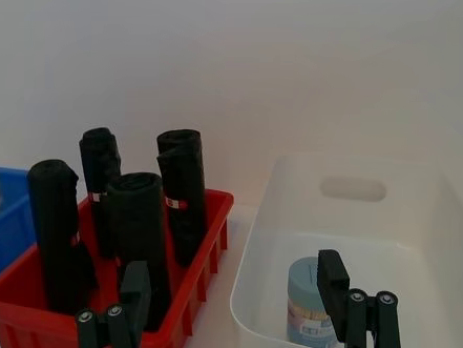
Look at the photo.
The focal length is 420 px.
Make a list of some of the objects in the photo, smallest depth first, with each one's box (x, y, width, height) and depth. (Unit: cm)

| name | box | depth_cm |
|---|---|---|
| black plastic bag roll | [106, 172, 65, 159] | 33.3 |
| black plastic bag roll | [27, 160, 71, 154] | 39.2 |
| black plastic bag roll | [157, 129, 50, 138] | 42.7 |
| black plastic bag roll | [80, 127, 41, 132] | 44.7 |

